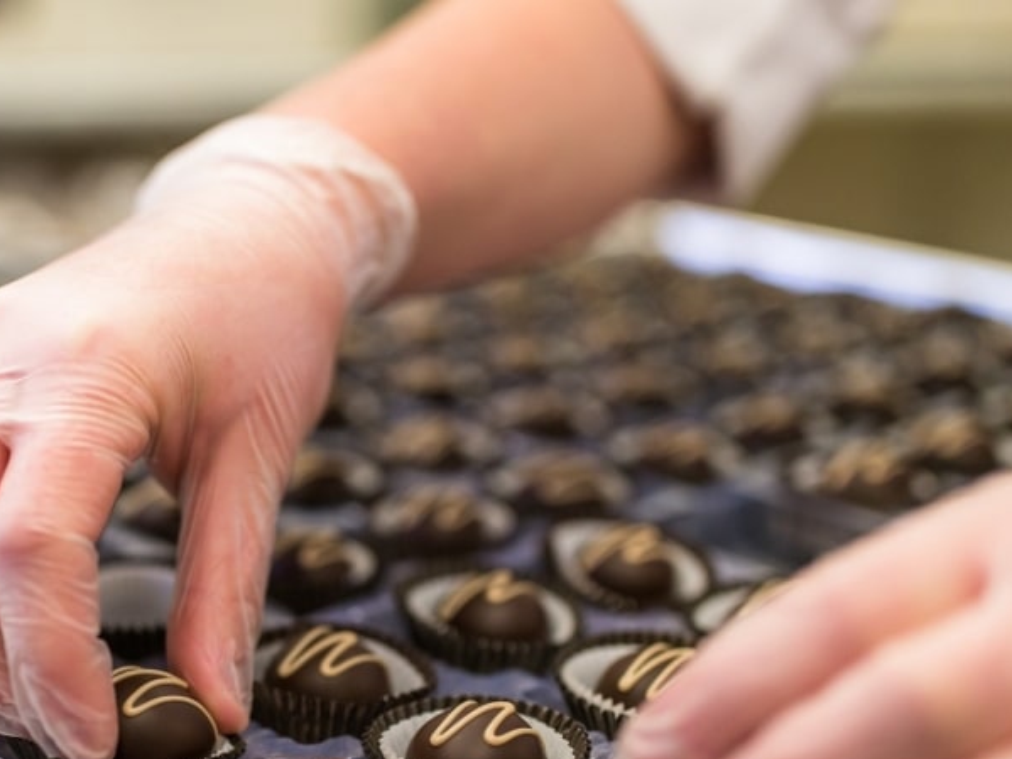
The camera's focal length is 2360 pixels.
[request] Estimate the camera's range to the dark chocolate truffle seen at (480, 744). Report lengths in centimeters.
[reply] Looks like 43.4 cm.
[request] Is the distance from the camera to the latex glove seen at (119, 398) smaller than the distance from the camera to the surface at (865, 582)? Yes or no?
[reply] No
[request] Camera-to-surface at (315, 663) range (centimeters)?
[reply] Close to 47.1 cm.
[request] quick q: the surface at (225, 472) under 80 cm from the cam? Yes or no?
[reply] Yes
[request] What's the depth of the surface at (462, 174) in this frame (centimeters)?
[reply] The surface at (462, 174) sits about 58.0 cm away.
